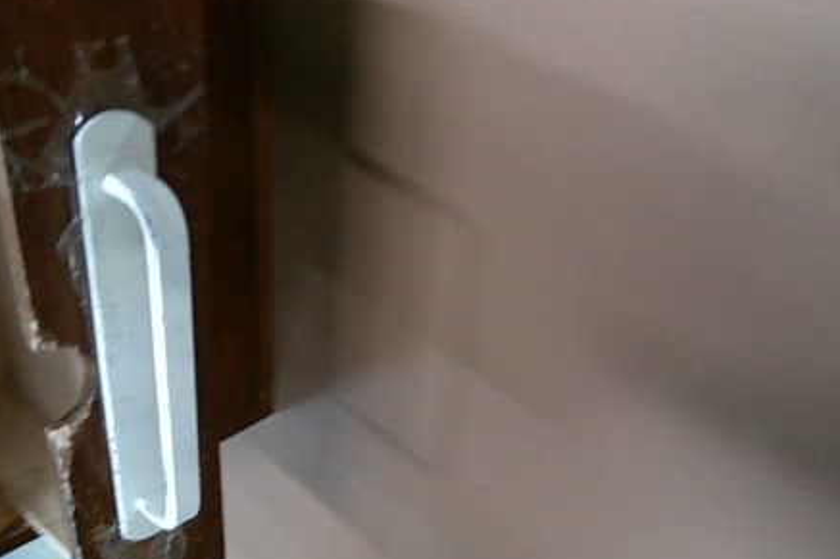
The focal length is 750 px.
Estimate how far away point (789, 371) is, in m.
0.29
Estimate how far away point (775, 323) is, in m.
0.28
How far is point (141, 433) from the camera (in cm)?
31.3
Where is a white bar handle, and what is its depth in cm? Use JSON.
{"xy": [139, 350], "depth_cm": 29.9}
